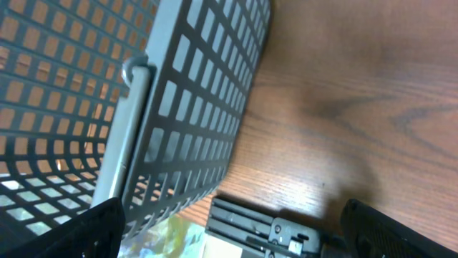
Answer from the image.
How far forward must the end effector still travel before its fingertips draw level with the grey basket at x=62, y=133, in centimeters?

20.2 centimeters

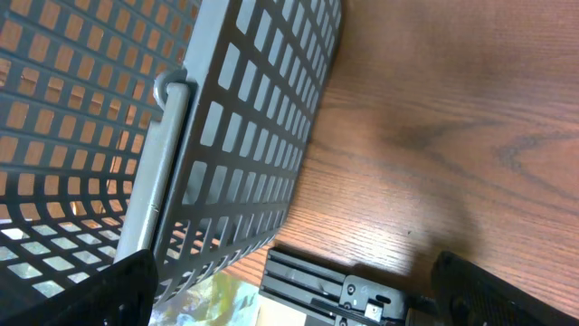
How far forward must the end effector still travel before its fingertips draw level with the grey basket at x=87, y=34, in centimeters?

22.8 centimeters

